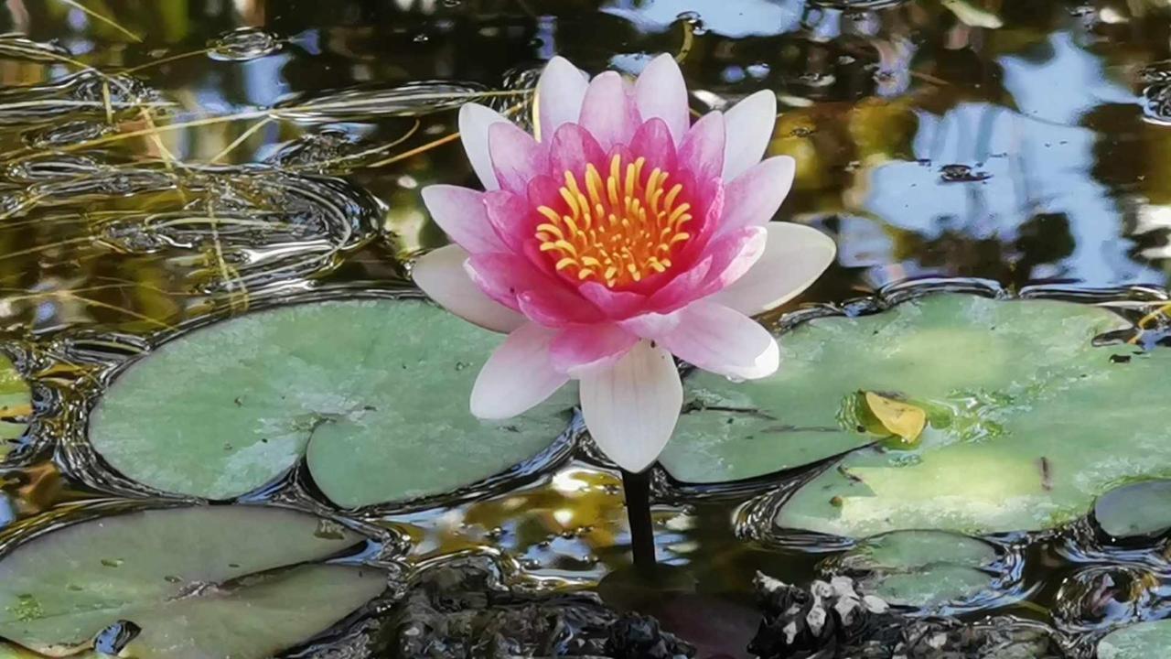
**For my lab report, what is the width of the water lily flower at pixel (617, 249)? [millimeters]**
110 mm

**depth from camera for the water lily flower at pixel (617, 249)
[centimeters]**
50.6 cm

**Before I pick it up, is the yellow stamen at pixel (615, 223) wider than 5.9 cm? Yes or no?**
no

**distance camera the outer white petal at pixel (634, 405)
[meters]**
0.516 m

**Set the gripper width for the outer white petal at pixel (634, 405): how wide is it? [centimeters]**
2.7 cm

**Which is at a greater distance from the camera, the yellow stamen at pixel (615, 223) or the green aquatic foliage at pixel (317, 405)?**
the green aquatic foliage

